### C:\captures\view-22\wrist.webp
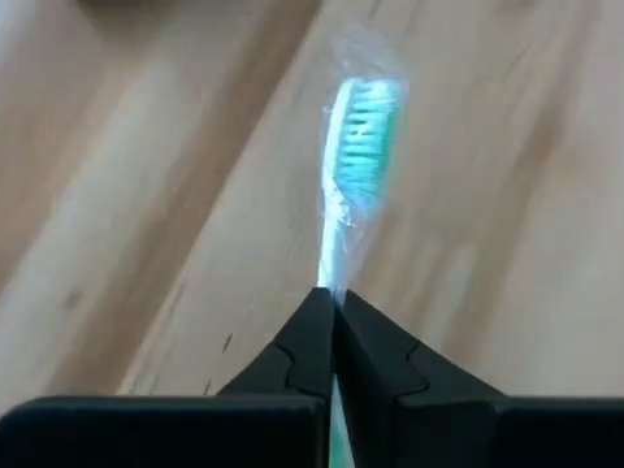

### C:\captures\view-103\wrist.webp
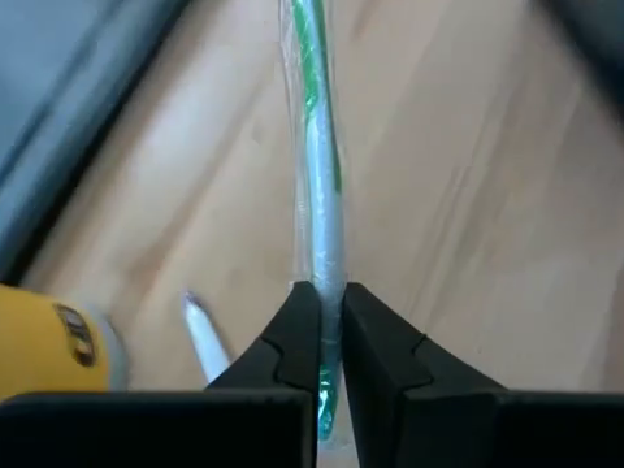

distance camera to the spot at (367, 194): 24.7 centimetres.
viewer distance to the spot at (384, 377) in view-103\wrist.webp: 6.4 centimetres.
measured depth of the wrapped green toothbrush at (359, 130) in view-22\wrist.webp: 12.0 centimetres.
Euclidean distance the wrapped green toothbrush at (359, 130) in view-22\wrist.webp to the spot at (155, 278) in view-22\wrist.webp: 7.6 centimetres.
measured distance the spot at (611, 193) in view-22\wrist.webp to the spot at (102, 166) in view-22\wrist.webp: 18.3 centimetres.
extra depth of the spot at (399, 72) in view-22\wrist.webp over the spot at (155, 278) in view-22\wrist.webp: 2.7 centimetres.
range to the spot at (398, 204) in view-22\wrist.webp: 14.8 centimetres.
